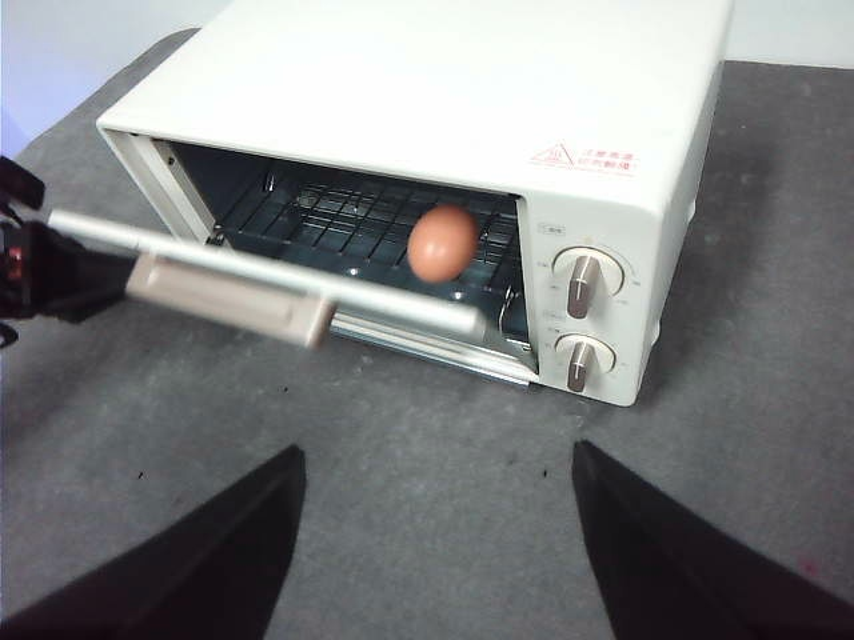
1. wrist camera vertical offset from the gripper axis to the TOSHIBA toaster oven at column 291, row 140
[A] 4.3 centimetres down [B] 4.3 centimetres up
B
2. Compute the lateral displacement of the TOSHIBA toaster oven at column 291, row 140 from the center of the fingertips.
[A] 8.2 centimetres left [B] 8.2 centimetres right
A
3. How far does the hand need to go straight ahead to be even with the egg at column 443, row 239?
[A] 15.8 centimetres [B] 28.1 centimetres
B
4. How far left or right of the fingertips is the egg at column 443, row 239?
0.4 centimetres right.
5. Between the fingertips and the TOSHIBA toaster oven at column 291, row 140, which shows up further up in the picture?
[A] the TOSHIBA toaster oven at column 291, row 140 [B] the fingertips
A
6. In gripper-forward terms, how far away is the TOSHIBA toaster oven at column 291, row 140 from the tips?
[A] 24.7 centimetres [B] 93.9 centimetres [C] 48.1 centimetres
A
